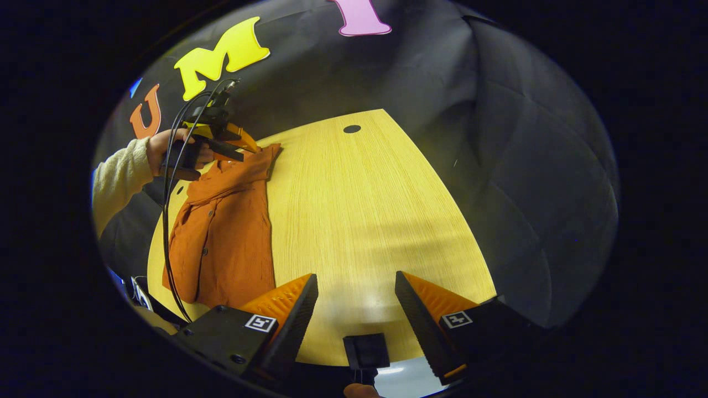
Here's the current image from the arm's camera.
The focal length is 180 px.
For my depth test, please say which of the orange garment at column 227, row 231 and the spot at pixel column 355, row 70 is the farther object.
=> spot at pixel column 355, row 70
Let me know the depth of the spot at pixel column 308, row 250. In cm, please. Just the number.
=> 28.6
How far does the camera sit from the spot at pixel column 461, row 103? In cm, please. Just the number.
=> 47.1
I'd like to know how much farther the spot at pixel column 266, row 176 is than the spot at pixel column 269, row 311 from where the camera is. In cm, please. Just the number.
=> 34.6
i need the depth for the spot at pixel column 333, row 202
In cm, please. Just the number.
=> 34.7
